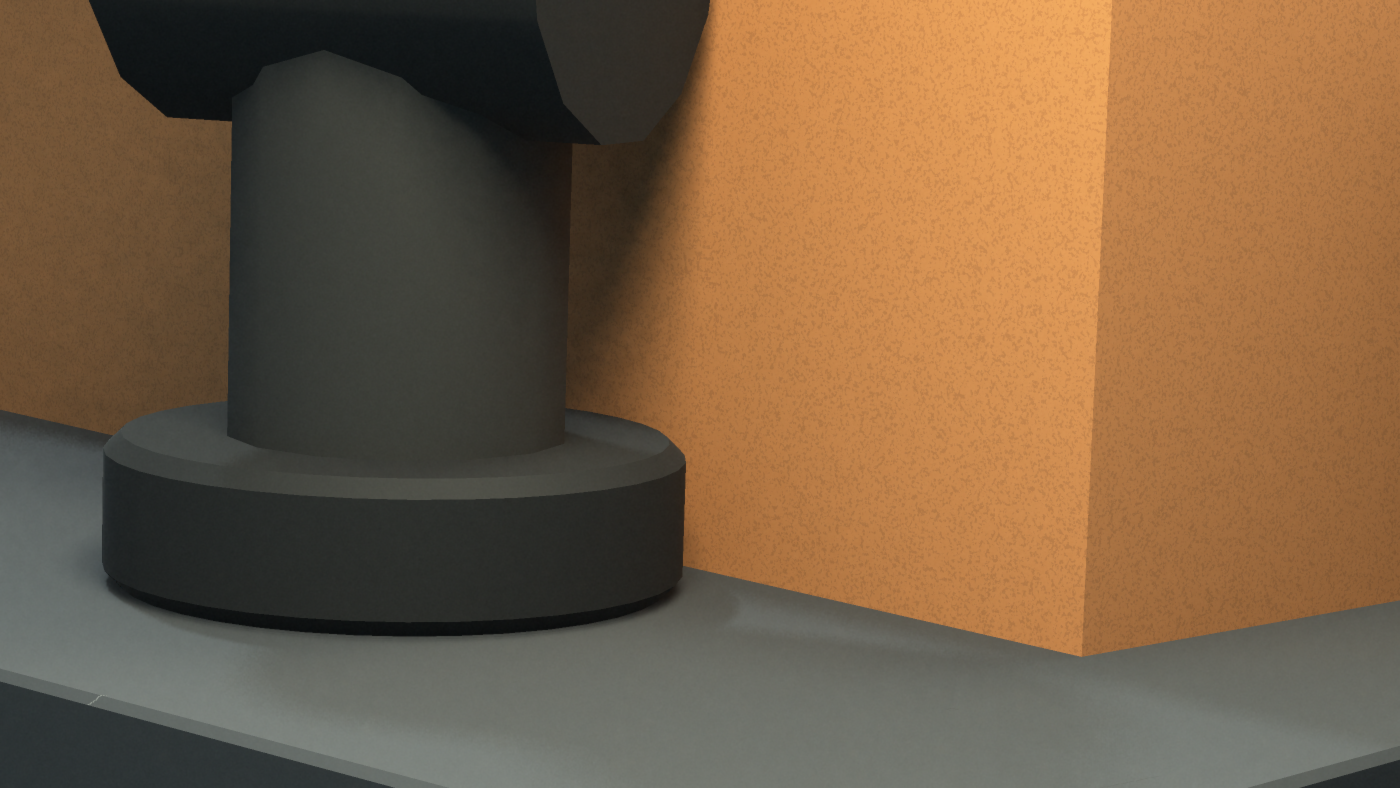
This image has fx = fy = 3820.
What's the depth to the spot at pixel (91, 511), in millimetres? A rough figure will do. Leave out the unit. 979
how far away is the spot at pixel (937, 87) from the camera in this shot
Answer in millimetres. A rough figure will do. Leave out the unit. 857
Does the spot at pixel (1144, 73) sit beyond the 480 millimetres mark from the camera? Return a boolean. true
